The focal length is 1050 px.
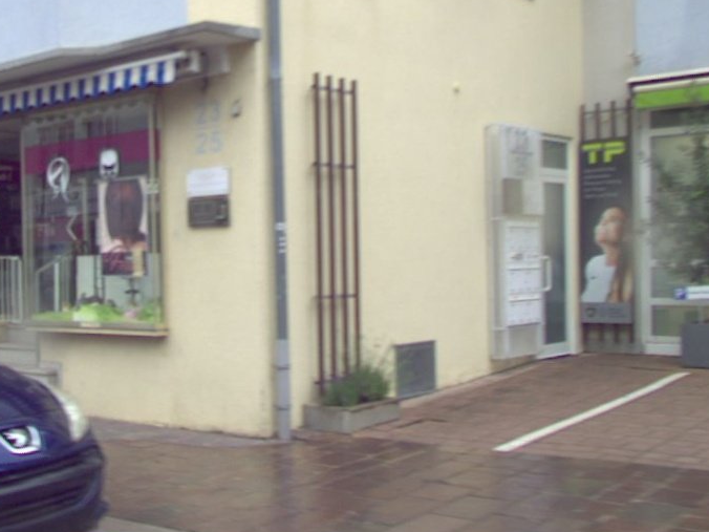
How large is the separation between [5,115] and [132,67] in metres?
1.57

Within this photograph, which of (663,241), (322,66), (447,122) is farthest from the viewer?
(663,241)

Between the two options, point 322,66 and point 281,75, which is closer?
point 281,75

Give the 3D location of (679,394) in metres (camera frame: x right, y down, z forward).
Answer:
(2.90, 1.15, 10.43)

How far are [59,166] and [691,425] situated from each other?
584cm

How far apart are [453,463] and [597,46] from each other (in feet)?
18.5

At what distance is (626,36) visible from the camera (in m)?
13.4

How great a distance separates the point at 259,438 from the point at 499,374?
3.80 meters

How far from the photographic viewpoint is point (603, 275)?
13385 millimetres

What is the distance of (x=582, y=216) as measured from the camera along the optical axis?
530 inches

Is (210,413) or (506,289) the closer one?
(210,413)

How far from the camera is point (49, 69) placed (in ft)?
29.6

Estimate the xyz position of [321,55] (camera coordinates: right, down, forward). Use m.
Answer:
(-0.30, -1.76, 9.15)

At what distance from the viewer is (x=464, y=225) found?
36.4ft

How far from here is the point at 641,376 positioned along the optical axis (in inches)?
451

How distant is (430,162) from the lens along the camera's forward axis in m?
10.6

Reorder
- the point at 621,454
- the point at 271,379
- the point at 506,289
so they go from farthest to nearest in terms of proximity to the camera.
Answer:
1. the point at 506,289
2. the point at 271,379
3. the point at 621,454

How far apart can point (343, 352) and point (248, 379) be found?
917 millimetres

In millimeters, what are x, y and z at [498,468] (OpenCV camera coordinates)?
(1456, 2066, 11501)

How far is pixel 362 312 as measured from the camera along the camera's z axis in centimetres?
952

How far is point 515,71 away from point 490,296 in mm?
2444

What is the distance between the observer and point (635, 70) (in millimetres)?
13341

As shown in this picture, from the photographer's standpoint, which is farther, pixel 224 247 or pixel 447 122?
pixel 447 122
